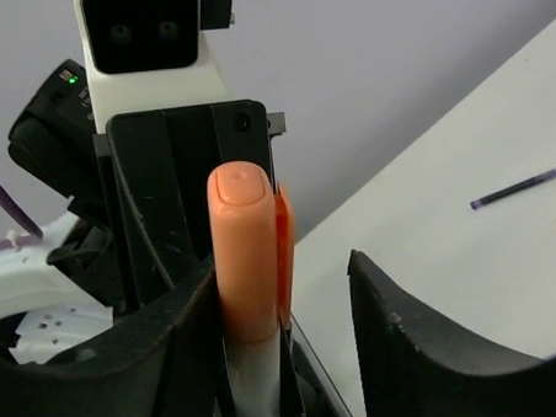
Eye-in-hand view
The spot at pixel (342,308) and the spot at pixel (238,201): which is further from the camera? the spot at pixel (342,308)
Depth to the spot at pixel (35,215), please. 25.5 inches
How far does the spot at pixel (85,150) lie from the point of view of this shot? 9.9 inches
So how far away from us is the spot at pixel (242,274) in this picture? 4.2 inches
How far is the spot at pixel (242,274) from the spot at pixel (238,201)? 0.7 inches
